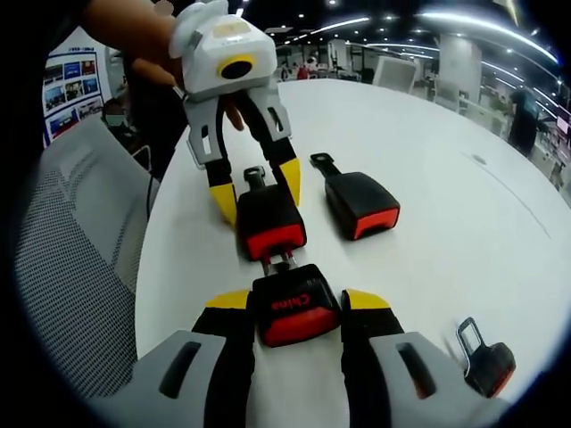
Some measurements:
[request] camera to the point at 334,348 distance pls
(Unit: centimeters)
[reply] 9.8 centimeters
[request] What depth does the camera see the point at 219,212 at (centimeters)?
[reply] 20.9 centimeters
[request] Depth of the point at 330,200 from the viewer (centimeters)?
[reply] 19.0 centimeters
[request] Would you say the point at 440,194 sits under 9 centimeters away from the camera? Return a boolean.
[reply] false
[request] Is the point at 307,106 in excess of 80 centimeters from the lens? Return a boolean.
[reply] false
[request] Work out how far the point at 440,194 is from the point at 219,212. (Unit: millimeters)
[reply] 276 millimeters
